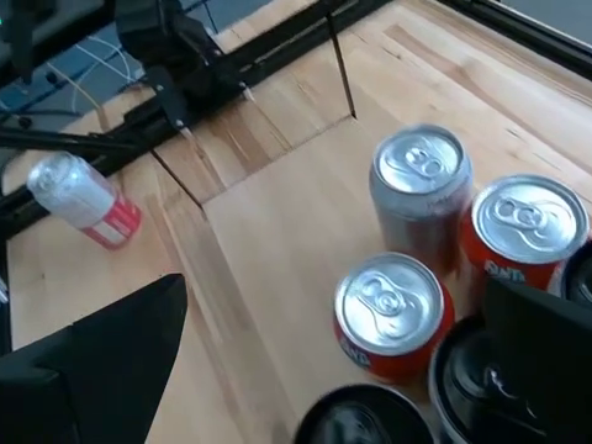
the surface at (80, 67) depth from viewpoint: 255.1 centimeters
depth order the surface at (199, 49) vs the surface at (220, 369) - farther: the surface at (199, 49)
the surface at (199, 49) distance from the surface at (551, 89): 44.0 centimeters
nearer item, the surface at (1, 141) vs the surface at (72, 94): the surface at (1, 141)
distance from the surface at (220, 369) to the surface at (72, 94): 263.0 centimeters
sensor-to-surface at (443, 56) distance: 52.1 centimeters
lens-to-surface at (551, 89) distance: 44.1 centimeters
